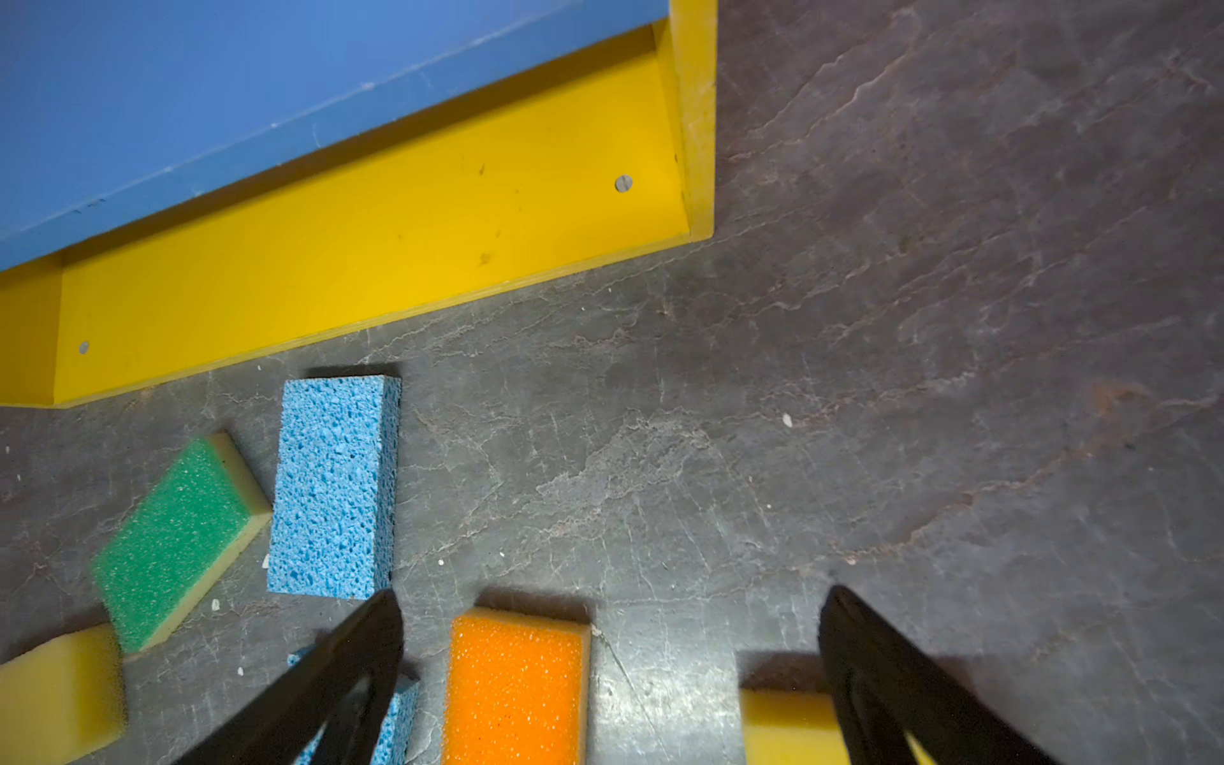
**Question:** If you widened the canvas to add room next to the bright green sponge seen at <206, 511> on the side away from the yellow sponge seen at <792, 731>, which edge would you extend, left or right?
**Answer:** left

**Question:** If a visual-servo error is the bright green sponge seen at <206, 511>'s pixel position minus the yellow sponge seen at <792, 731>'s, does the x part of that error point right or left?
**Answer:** left

